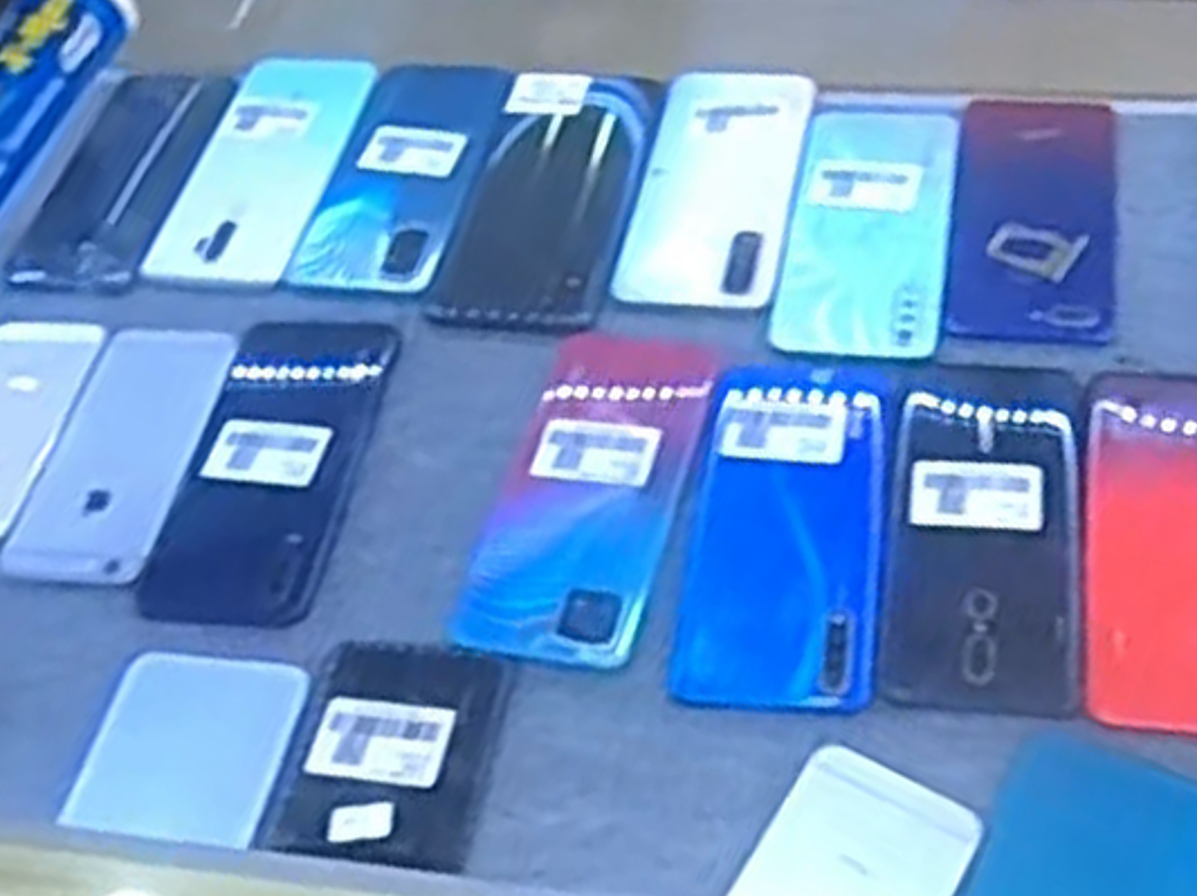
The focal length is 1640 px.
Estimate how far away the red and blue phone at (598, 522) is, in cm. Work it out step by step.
Edges: (639, 338), (536, 662)
Real size parallel to the image plane ≈ 14.0 cm
Size in pixels = √((639 - 536)² + (662 - 338)²) = 340 px
Distance = focal length · real size / size in pixels = 1640 · 14.0 / 340 = 67.5 cm
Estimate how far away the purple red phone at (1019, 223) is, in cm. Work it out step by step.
Edges: (1029, 102), (1029, 342)
Real size parallel to the image plane ≈ 11.0 cm
Size in pixels = 342 - 102 = 240 px
Distance = focal length · real size / size in pixels = 1640 · 11.0 / 240 = 75.2 cm
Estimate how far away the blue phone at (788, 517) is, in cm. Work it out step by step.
Edges: (797, 366), (766, 710)
Real size parallel to the image plane ≈ 13.8 cm
Size in pixels = √((797 - 766)² + (710 - 366)²) = 345 px
Distance = focal length · real size / size in pixels = 1640 · 13.8 / 345 = 65.6 cm
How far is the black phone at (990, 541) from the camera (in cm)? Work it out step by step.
Edges: (988, 368), (976, 713)
Real size parallel to the image plane ≈ 13.6 cm
Size in pixels = √((988 - 976)² + (713 - 368)²) = 345 px
Distance = focal length · real size / size in pixels = 1640 · 13.6 / 345 = 64.6 cm
